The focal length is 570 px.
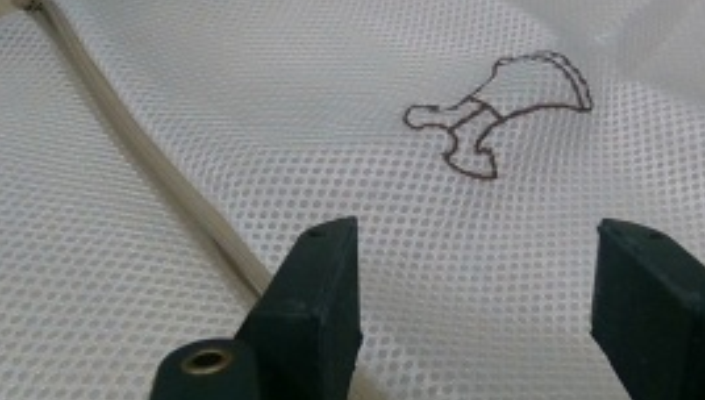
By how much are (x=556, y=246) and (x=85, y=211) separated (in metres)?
0.15

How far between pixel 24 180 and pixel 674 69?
256 millimetres

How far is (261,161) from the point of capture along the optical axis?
196 mm

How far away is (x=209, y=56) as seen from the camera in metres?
0.26

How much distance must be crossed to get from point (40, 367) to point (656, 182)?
199 millimetres

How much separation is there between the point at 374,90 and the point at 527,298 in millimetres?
106

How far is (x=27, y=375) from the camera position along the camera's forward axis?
161 mm

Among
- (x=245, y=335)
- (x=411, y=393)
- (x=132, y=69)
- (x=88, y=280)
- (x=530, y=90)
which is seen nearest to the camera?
(x=245, y=335)

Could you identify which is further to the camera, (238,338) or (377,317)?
(377,317)

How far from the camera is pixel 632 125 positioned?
20.8cm

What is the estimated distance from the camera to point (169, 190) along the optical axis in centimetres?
20.2

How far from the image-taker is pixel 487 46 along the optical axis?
0.803ft

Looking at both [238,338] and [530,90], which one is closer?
[238,338]

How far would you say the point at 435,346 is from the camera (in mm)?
155

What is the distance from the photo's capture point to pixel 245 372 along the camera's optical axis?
2.67 inches

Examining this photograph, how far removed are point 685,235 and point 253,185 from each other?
14.3 cm

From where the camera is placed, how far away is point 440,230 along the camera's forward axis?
181 millimetres

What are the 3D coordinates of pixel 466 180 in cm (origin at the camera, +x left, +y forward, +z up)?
(-3.9, 19.1, 0.7)

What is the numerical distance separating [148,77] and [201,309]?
0.11 meters

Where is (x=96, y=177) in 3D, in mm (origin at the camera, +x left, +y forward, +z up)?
(88, 212, 7)

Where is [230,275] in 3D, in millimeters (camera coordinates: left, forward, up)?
(36, 177, -23)

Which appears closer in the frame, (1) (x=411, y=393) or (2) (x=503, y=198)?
(1) (x=411, y=393)

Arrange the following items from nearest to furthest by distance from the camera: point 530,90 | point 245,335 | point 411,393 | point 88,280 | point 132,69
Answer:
1. point 245,335
2. point 411,393
3. point 88,280
4. point 530,90
5. point 132,69
